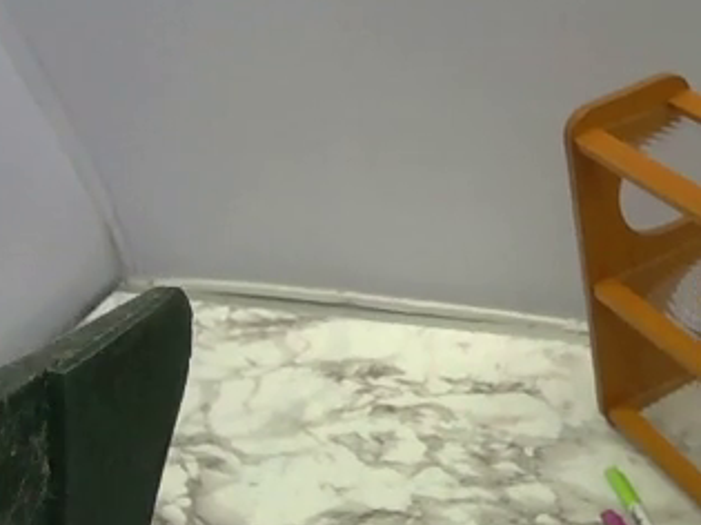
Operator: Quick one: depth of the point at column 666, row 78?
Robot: 61.0 cm
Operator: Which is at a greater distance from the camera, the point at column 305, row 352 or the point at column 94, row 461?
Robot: the point at column 305, row 352
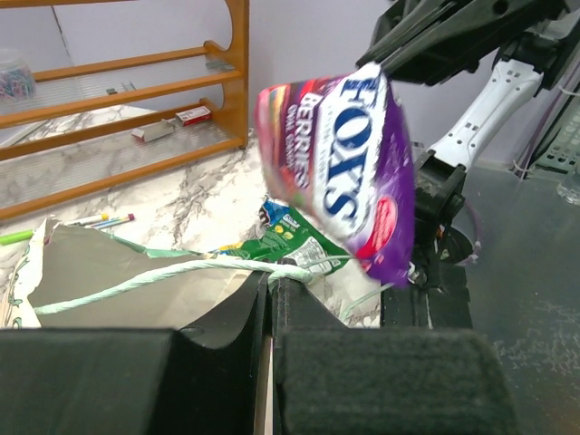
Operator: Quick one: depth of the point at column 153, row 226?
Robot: 55.5 cm
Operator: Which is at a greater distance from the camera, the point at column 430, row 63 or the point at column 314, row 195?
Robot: the point at column 430, row 63
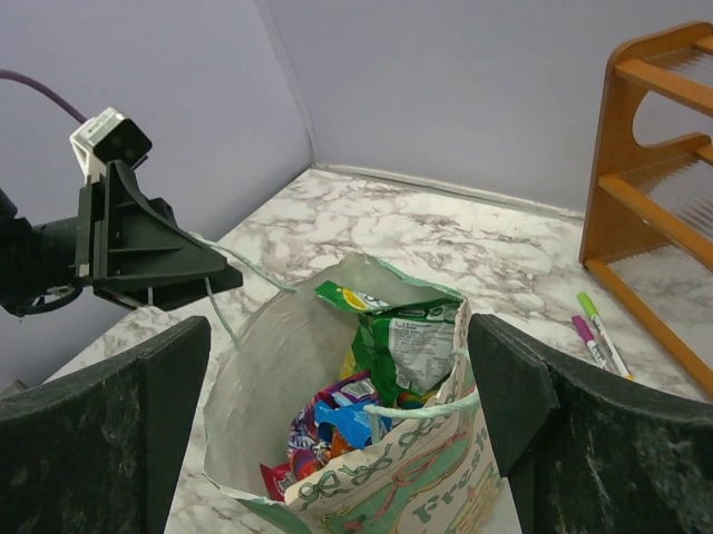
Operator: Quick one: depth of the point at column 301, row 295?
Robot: 39.9 cm
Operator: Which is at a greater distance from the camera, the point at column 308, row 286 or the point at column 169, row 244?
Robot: the point at column 308, row 286
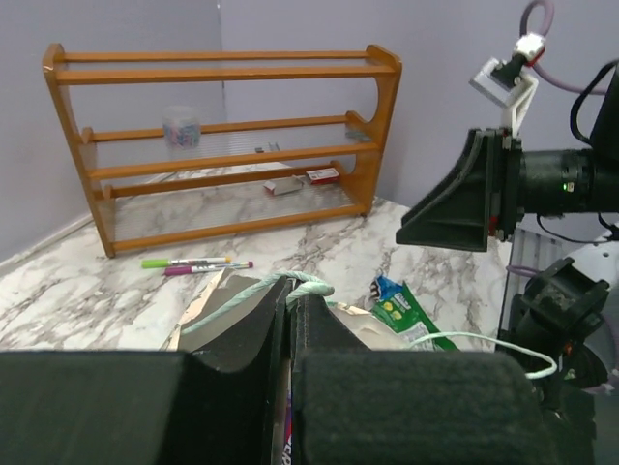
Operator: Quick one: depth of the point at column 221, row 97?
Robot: 94.9 cm
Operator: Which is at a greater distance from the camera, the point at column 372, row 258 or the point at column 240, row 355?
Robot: the point at column 372, row 258
